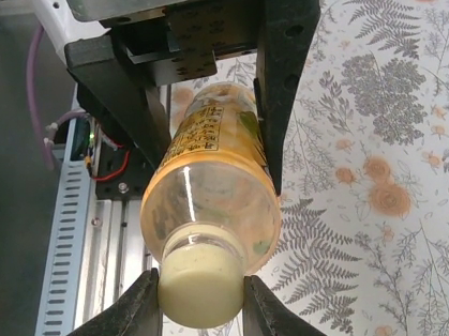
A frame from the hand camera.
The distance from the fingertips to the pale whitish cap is 1.5 cm.
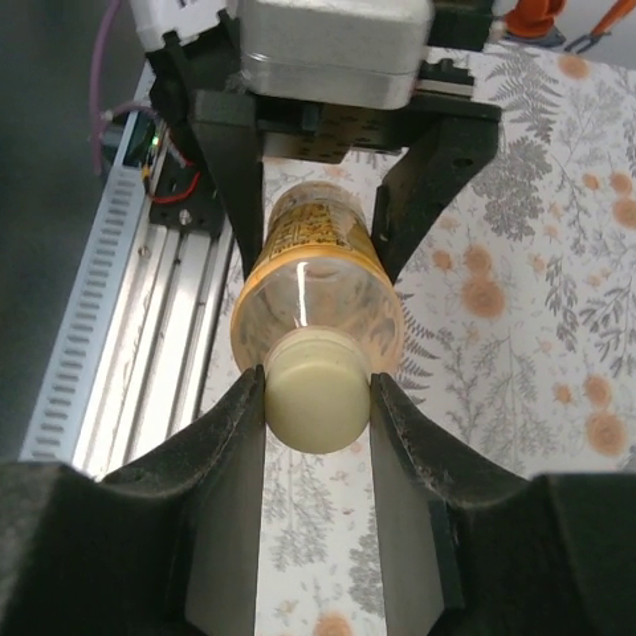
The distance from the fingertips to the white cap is 1.3 cm.
